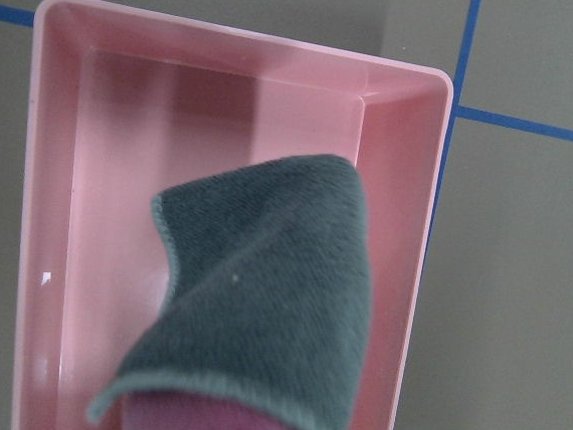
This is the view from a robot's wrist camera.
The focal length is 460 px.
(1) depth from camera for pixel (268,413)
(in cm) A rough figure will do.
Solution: 12
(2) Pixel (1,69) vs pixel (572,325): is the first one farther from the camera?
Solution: Nope
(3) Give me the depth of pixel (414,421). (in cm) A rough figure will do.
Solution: 48
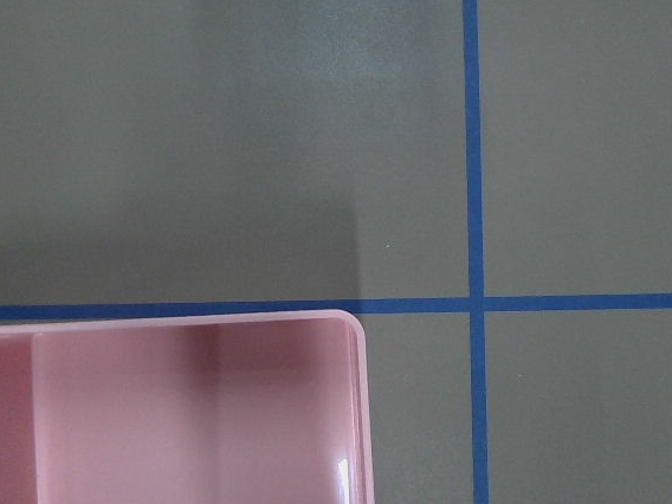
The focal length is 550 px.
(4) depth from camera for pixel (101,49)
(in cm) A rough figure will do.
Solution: 39
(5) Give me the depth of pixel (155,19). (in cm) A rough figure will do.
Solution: 39
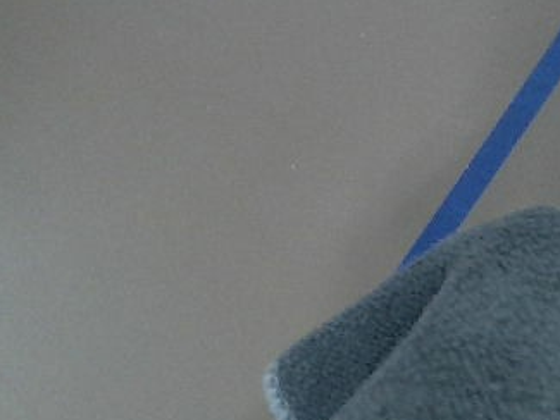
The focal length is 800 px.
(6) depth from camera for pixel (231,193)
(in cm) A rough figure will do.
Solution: 31
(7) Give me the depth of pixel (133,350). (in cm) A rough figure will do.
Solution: 32
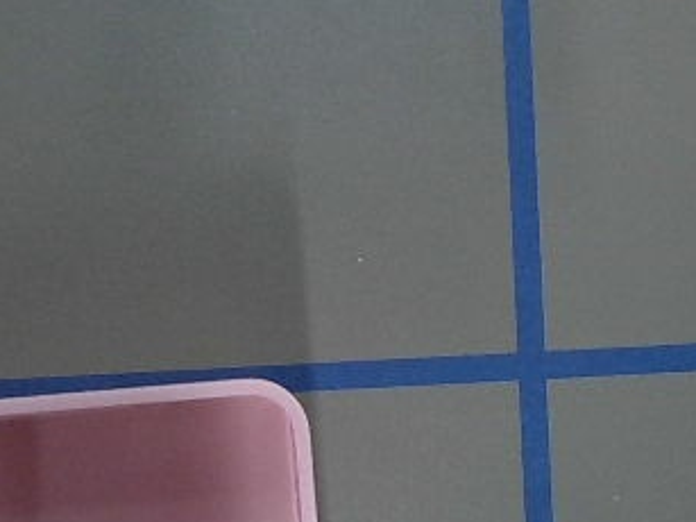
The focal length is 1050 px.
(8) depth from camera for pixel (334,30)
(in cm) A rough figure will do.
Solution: 39
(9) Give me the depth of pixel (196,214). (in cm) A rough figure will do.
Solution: 38
